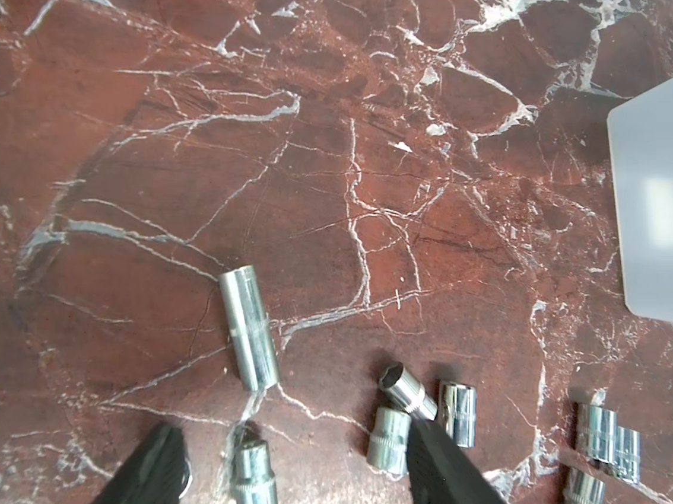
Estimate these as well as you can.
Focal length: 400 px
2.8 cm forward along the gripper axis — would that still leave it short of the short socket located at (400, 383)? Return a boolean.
True
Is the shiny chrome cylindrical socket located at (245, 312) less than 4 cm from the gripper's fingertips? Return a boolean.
False
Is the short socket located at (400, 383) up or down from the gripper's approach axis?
down
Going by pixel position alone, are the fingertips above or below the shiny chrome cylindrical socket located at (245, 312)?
Below
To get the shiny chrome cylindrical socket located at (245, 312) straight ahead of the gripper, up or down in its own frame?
down
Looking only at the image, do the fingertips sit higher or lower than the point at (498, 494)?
Higher
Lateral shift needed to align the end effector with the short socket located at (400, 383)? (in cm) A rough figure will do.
right 5
